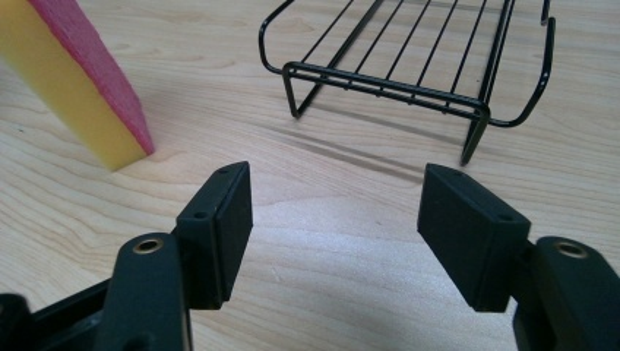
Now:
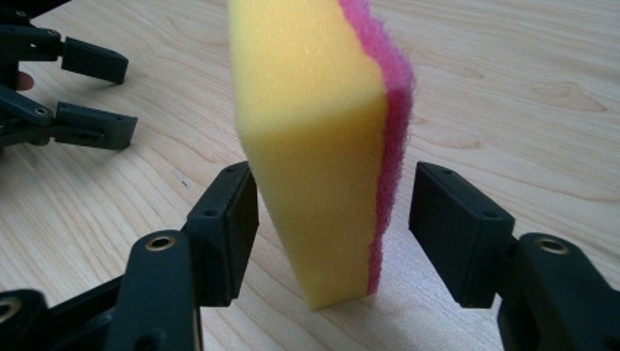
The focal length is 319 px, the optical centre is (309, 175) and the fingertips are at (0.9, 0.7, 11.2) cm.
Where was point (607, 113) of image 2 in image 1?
[313, 31]
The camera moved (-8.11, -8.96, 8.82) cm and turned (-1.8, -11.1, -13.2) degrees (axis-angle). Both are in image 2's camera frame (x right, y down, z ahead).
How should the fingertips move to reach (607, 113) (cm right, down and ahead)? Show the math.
Match in image 1: (313, 31)
Lens distortion: small
With the camera's turn undone = (313, 31) rotated by (1.8, 11.1, 13.2) degrees = (412, 26)
Shift in x = 412 - 607 = -195 px
Pixels from centre = 412 - 309 = 103 px
Depth = (focal length * move right - pixels from centre * move ahead) / shift = (319 * (-8.11) - 103 * 8.82) / (-195) = (-2587.09 - 908.46) / (-195) = -3495.55 / (-195) = 17.9 cm
Right of the camera ≈ 16.9 cm
Down from the camera ≈ -3.5 cm
Offset = (right, down, depth) - fingertips = (16.9, -3.5, 17.9) - (0.9, 0.7, 11.2) = (16.0, -4.2, 6.7) cm
Between the fingers? no
